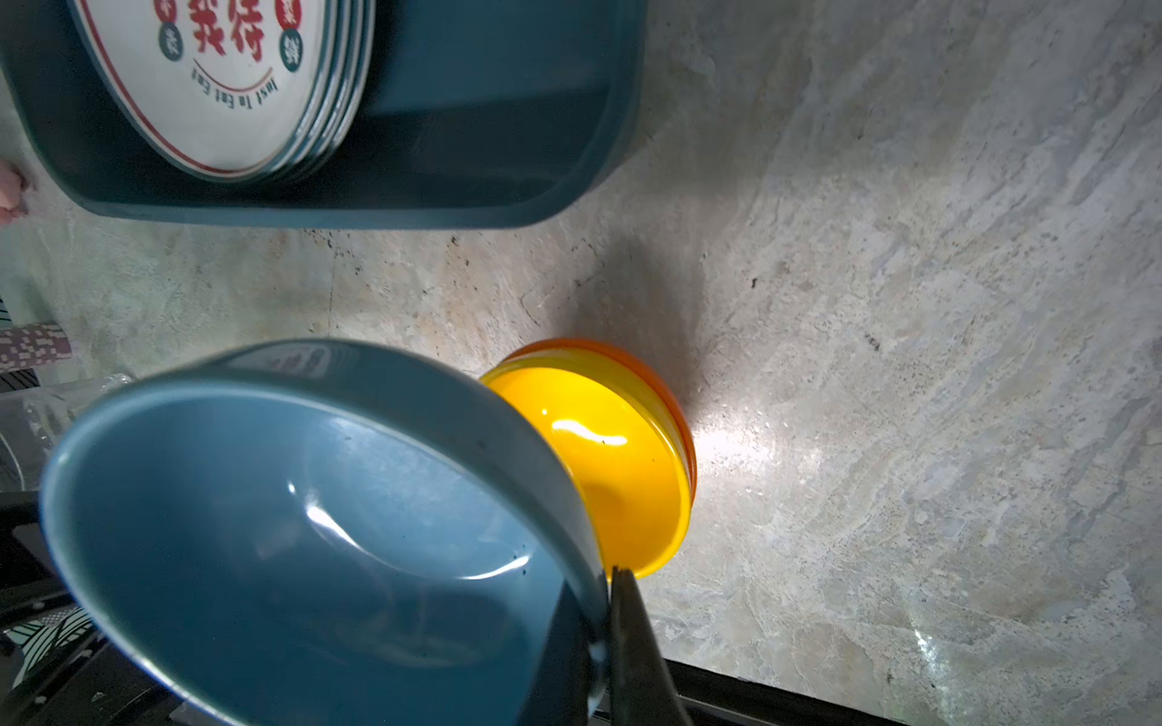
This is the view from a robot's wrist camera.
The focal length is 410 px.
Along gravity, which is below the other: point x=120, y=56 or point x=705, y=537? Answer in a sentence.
The one that's lower is point x=705, y=537.
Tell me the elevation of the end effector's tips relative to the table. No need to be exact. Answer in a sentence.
To bring its tips level with the table, the hand must descend 0.14 meters.
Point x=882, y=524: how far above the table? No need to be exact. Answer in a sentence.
Relative to the table, the height of point x=882, y=524 is 0.00 meters.
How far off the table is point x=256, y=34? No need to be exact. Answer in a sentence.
Relative to the table, the height of point x=256, y=34 is 0.03 meters.
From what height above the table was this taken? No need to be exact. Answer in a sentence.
The camera is 0.21 meters above the table.
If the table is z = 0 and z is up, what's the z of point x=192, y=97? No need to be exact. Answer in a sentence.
Relative to the table, the height of point x=192, y=97 is 0.03 meters.
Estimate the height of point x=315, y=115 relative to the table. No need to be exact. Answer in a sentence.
Measured up from the table, point x=315, y=115 is at 0.05 meters.
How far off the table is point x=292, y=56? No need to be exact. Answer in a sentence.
Measured up from the table, point x=292, y=56 is at 0.03 meters.
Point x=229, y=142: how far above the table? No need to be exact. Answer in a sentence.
Point x=229, y=142 is 0.04 meters above the table.
